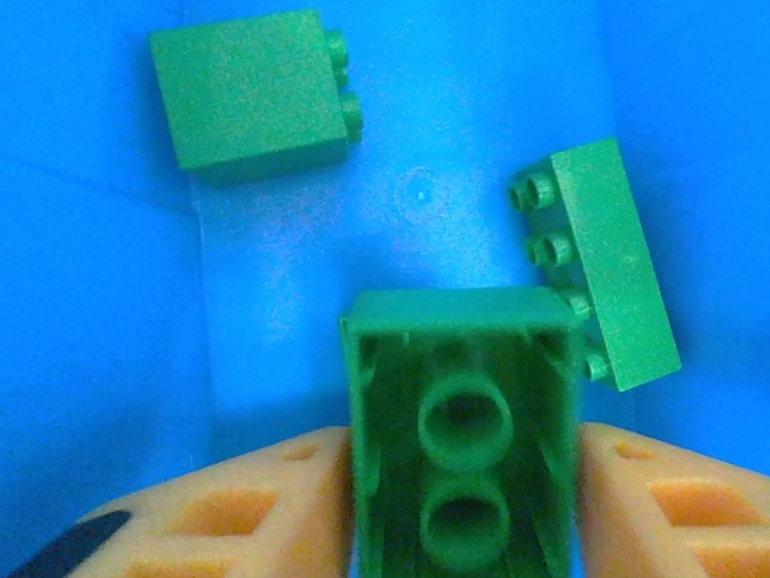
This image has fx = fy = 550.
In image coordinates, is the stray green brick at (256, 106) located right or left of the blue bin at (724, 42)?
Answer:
Left.
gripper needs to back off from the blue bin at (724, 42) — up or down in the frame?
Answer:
Down.
